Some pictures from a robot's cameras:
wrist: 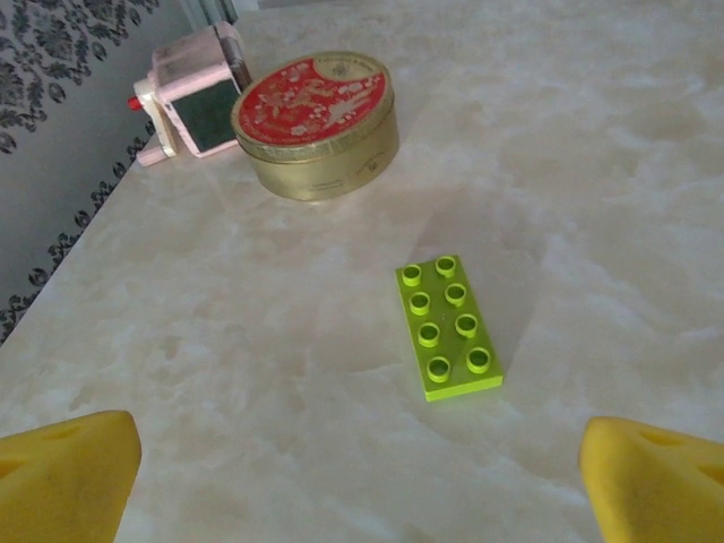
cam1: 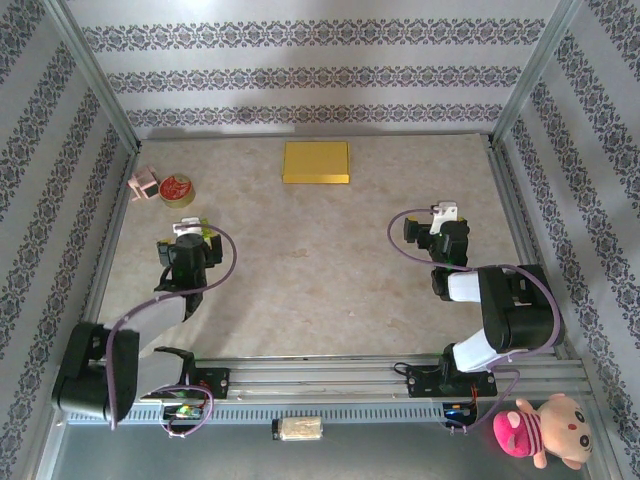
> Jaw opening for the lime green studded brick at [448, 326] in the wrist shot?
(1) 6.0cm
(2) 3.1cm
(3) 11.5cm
2
